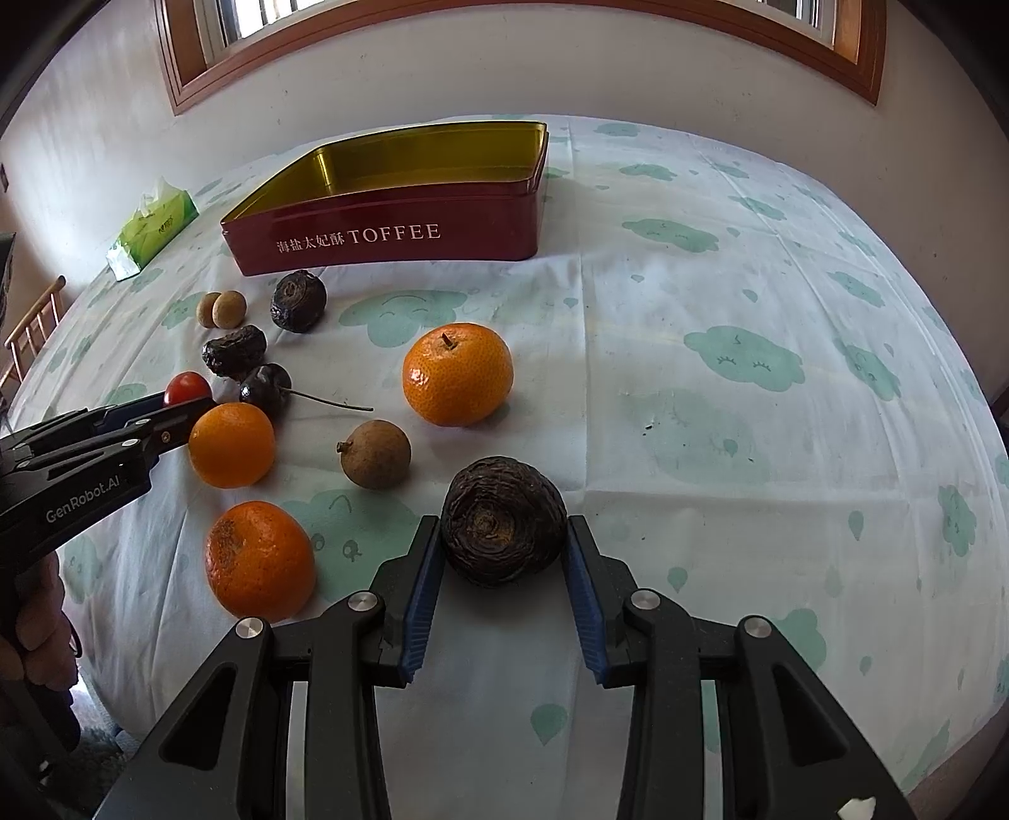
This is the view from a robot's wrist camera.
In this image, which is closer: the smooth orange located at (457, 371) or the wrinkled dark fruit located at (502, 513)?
The nearer one is the wrinkled dark fruit.
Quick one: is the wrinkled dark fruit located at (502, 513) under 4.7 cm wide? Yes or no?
yes
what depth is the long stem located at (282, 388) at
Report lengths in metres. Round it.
0.16 m or so.
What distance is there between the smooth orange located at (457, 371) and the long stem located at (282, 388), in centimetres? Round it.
Close to 9 cm.
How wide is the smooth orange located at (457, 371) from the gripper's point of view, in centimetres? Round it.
Approximately 4 cm.
